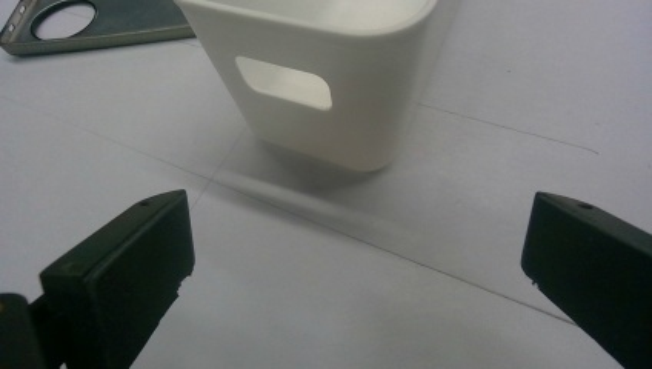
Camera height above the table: 0.163 meters.
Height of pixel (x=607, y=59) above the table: 0.000 meters.
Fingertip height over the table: 0.060 meters.
